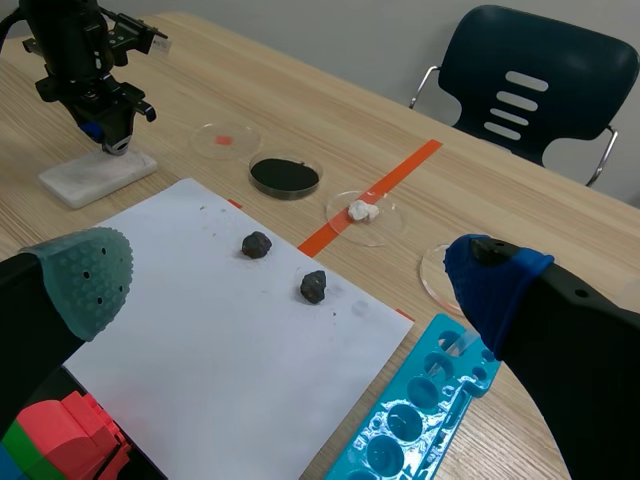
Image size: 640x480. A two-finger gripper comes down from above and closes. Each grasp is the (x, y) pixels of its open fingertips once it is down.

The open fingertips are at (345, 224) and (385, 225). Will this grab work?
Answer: No

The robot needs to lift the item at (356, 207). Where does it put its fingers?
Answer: [[332, 219], [391, 209]]

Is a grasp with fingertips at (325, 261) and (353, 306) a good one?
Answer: No

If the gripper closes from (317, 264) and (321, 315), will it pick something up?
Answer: Yes

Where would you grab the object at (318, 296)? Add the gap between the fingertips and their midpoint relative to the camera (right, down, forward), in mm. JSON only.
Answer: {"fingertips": [[289, 285], [337, 293]], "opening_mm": 44, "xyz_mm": [-12, 48, 361]}

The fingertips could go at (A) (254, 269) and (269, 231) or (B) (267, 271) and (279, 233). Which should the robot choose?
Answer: A

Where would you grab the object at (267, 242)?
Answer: [[240, 239], [271, 256]]

